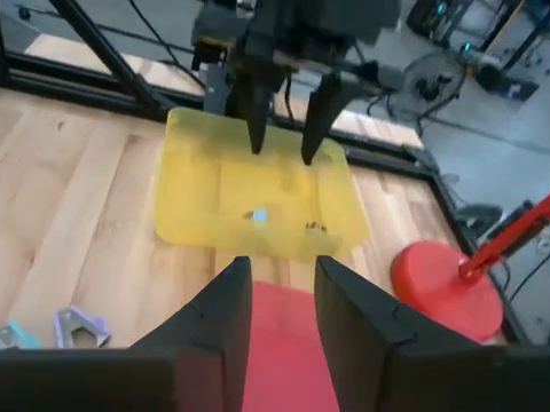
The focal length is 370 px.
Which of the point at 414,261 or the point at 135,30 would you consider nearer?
the point at 414,261

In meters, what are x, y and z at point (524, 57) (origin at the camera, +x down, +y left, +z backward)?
(-1.693, -2.831, -4.387)

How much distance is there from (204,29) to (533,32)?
16.218 ft

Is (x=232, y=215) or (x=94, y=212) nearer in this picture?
(x=94, y=212)

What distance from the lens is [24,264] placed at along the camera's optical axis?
13.71 inches

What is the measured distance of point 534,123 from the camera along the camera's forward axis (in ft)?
12.461

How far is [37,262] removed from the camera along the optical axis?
35.5 centimetres

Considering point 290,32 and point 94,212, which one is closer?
point 290,32

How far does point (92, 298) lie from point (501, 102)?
4.454 meters

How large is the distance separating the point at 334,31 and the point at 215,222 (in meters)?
0.220

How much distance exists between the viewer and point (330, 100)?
322 mm

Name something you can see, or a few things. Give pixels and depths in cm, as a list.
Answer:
- pale blue staple remover [257, 215]: 44.3 cm

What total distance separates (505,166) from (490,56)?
1960mm

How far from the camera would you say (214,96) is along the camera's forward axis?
59.2 centimetres

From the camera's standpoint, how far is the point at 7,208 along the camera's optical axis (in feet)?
1.252

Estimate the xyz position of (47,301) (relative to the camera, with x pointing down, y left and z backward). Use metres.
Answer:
(0.090, 0.215, -0.334)

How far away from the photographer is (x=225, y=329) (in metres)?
0.063

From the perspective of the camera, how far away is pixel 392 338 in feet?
0.206
